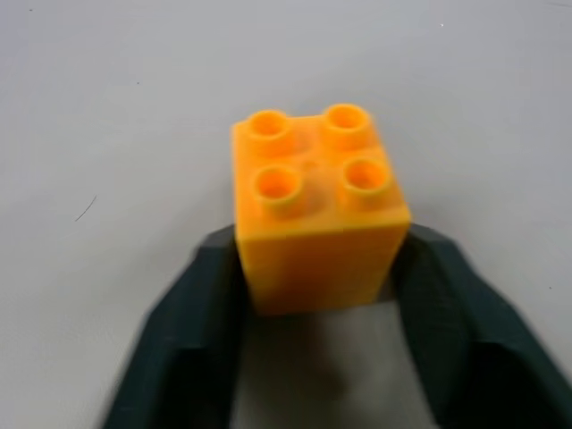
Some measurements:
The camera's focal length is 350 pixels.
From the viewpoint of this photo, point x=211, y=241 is 81 millimeters away.
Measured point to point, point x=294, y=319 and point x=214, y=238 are 30 millimeters apart.
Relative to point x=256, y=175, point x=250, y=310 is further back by 23 millimeters.
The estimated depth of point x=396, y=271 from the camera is 92 millimeters.
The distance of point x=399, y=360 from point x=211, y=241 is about 54 millimeters.
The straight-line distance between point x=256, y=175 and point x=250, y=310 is 39 millimeters.
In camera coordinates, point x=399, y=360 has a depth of 86 millimeters.
